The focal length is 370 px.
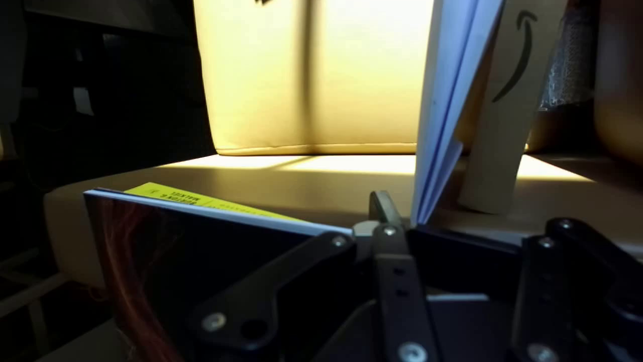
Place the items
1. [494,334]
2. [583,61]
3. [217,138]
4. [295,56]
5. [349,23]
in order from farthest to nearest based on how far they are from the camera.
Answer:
[217,138]
[295,56]
[349,23]
[583,61]
[494,334]

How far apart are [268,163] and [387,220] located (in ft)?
1.149

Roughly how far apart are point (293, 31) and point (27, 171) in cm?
167.9

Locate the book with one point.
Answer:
(445, 96)

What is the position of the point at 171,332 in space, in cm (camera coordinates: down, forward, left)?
(10.6, 26.0, 10.8)

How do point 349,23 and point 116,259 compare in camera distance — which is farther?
point 349,23

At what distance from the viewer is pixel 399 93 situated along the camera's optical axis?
432 mm

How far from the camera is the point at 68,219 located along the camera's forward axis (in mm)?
369

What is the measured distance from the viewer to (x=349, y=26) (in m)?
0.421

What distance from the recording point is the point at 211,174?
16.17 inches

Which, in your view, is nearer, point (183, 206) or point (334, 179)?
point (183, 206)

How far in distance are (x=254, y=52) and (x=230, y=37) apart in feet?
0.145

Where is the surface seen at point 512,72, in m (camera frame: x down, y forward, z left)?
(-0.056, 0.190, -0.097)

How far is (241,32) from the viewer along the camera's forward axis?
486mm

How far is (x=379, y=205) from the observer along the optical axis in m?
0.153

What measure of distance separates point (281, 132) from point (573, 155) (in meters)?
0.344

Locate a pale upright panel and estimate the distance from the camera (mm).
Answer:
[518,121], 195 mm

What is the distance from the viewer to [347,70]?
1.444 feet

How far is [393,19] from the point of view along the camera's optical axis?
1.322 ft
